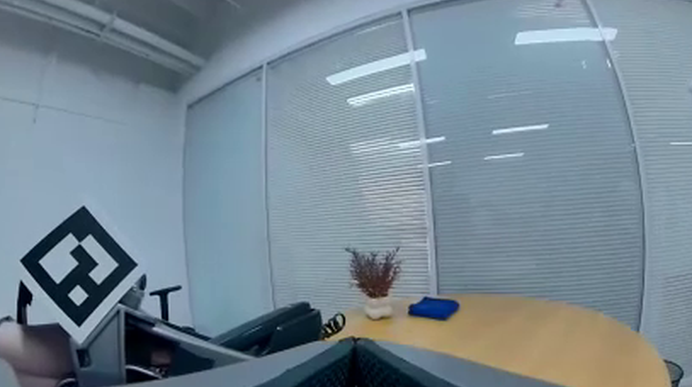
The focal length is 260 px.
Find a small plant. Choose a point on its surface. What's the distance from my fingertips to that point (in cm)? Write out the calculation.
Where the fingertips would meet: at (343, 338), depth ≈ 10.7 cm
Small plant: at (376, 272), depth ≈ 86.5 cm
Forward = object depth − fingertip depth = 86.5 − 10.7 = 75.8 cm
Right of the fingertips ≈ 6.5 cm
Down from the fingertips ≈ 13.4 cm
Total distance = √(forward² + right² + down²) = √(75.8² + 6.5² + 13.4²) = 77.2 cm
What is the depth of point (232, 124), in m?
1.812
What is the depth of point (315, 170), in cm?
150.6
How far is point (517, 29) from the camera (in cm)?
103.4
